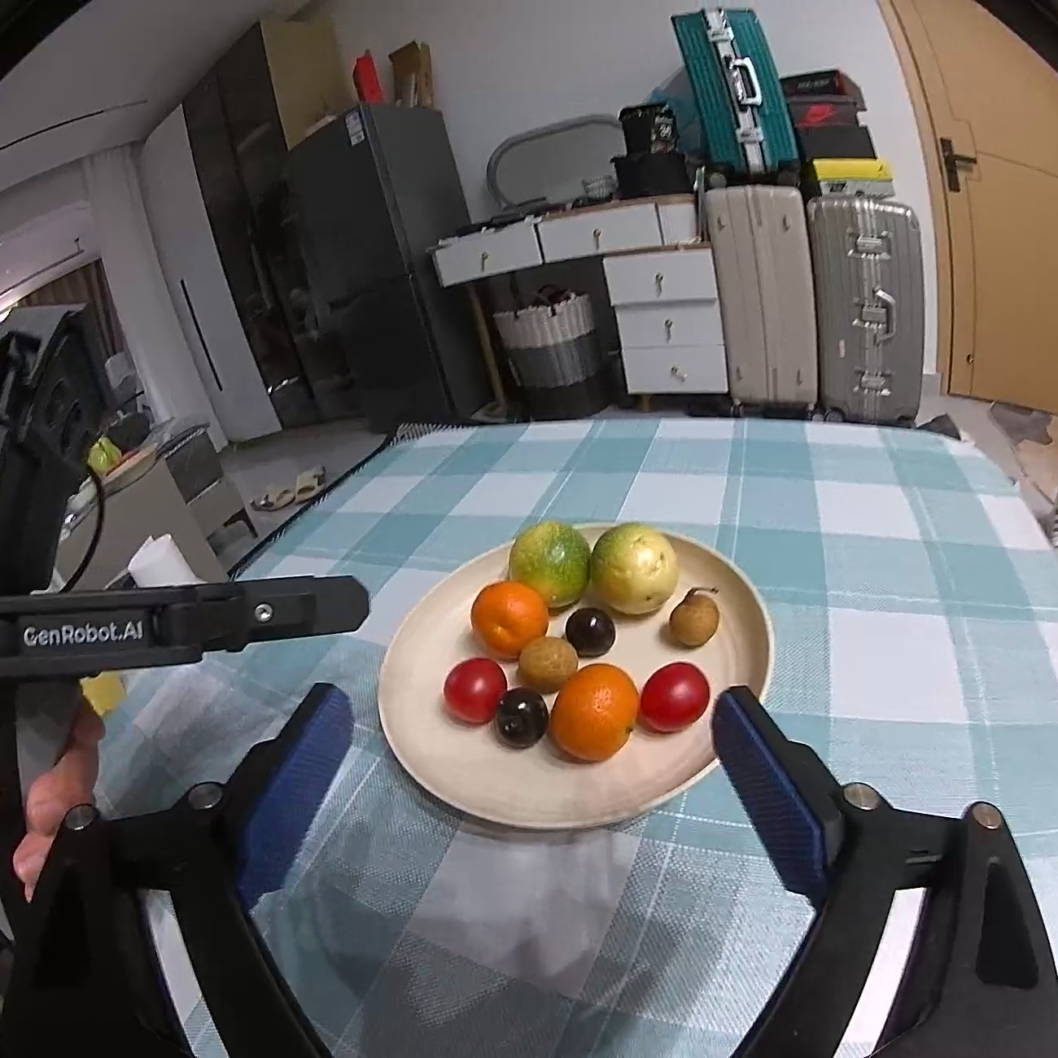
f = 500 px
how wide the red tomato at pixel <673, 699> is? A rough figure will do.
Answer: The width across the red tomato at pixel <673, 699> works out to 3 centimetres.
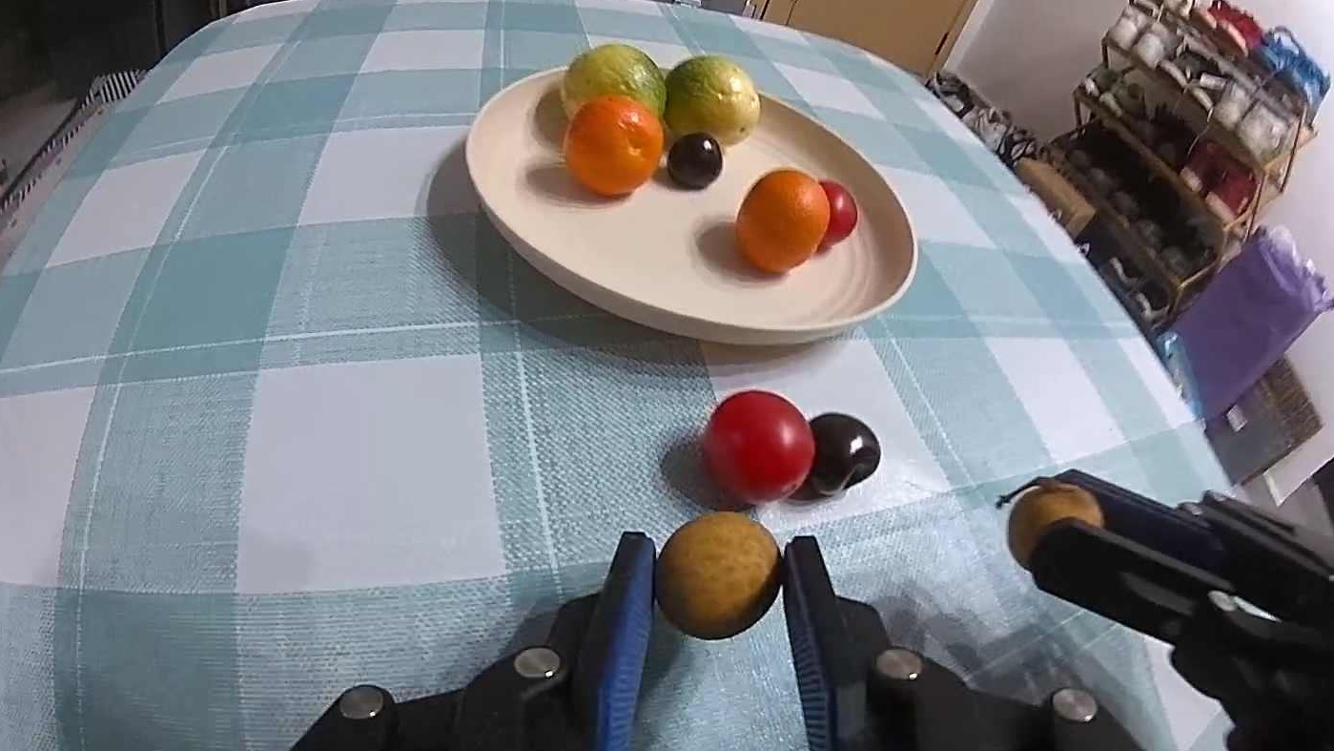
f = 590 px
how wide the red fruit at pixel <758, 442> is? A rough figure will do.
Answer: The width across the red fruit at pixel <758, 442> works out to 3 centimetres.
